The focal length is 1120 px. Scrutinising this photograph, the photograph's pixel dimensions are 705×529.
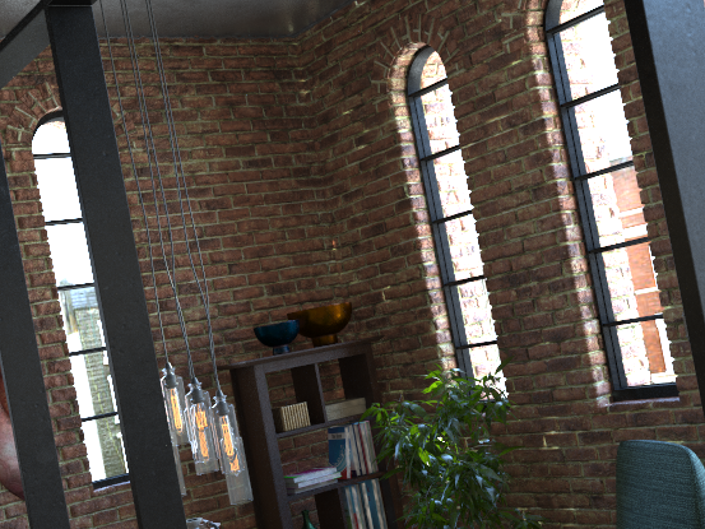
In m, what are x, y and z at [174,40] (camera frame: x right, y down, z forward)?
(-0.89, -1.11, 5.62)

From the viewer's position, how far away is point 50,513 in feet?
4.72

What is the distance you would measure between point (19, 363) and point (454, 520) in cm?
334

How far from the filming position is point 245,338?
5571 mm

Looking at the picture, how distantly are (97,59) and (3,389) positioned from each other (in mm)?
3810

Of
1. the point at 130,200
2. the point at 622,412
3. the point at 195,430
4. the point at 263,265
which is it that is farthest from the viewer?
the point at 263,265

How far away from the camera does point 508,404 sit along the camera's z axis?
4551mm

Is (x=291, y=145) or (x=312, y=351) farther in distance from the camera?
(x=291, y=145)

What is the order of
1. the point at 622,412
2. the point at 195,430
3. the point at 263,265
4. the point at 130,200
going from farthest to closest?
the point at 263,265 > the point at 130,200 > the point at 622,412 > the point at 195,430

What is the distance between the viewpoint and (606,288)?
15.5 ft

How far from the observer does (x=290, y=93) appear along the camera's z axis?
5.97 metres

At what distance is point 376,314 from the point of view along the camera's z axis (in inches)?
226

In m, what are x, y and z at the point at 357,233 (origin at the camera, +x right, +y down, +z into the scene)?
(0.02, -0.16, 5.80)

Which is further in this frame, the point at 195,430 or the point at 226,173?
the point at 226,173

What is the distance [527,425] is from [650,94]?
449 centimetres

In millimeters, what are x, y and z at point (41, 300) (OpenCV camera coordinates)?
(-1398, 160, 4993)

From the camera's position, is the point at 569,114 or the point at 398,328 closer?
the point at 569,114

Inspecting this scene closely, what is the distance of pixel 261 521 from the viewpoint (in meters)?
5.33

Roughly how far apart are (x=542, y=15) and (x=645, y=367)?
1521mm

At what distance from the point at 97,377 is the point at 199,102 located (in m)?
1.47

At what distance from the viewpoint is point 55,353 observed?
4.99 m

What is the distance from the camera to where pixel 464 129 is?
509 centimetres

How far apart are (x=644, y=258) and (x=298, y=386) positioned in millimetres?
1841
